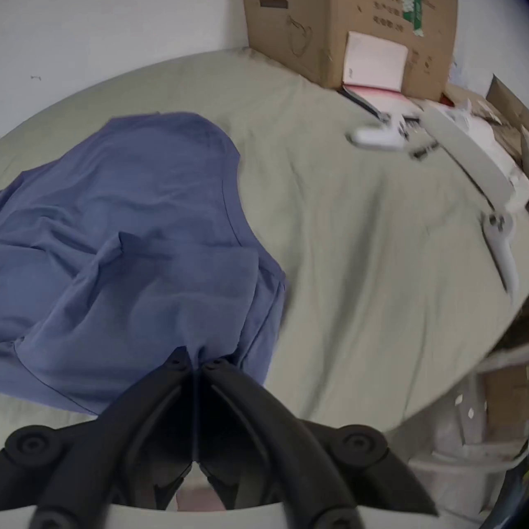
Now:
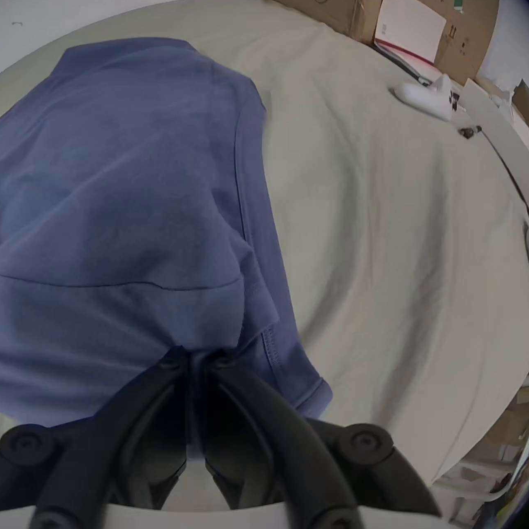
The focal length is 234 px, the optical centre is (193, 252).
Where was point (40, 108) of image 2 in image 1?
[88, 173]
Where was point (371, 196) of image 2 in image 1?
[314, 229]
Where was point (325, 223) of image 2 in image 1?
[281, 249]
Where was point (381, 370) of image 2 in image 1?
[322, 332]
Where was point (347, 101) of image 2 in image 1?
[307, 160]
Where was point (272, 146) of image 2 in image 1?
[250, 205]
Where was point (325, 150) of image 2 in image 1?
[285, 203]
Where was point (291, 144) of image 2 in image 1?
[262, 202]
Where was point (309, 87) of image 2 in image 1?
[280, 154]
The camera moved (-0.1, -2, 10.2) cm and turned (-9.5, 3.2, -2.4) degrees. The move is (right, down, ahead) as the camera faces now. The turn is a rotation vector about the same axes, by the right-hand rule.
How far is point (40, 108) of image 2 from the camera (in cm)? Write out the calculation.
In image 1: (88, 173)
Lens distortion: too large to triangulate
Depth by eye ≈ 20.2 cm
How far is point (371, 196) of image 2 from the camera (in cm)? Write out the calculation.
In image 1: (314, 229)
Lens distortion: too large to triangulate
Depth by eye ≈ 12.3 cm
